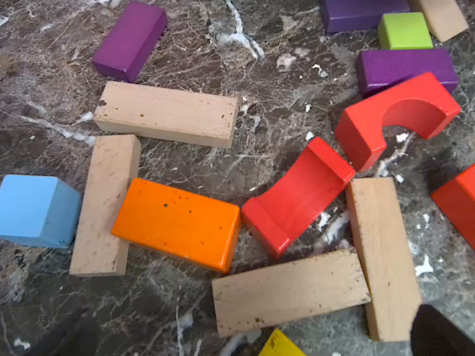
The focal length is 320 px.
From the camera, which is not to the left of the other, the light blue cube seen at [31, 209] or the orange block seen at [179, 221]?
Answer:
the orange block
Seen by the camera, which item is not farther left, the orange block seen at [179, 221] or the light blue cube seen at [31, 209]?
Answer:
the orange block
